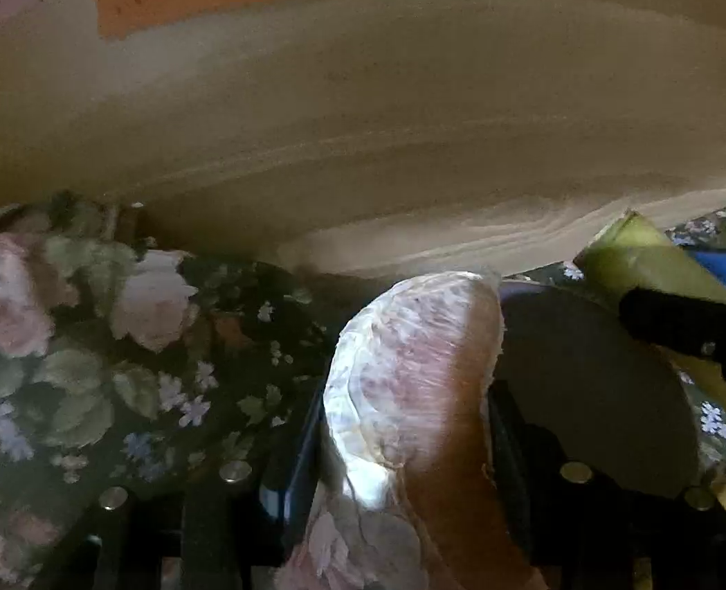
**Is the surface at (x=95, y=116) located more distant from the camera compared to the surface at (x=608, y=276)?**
Yes

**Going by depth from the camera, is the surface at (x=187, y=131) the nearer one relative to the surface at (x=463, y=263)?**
Yes

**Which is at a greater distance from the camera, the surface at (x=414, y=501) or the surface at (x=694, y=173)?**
That's the surface at (x=694, y=173).

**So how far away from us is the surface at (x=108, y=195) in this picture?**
The surface at (x=108, y=195) sits about 20.1 cm away.

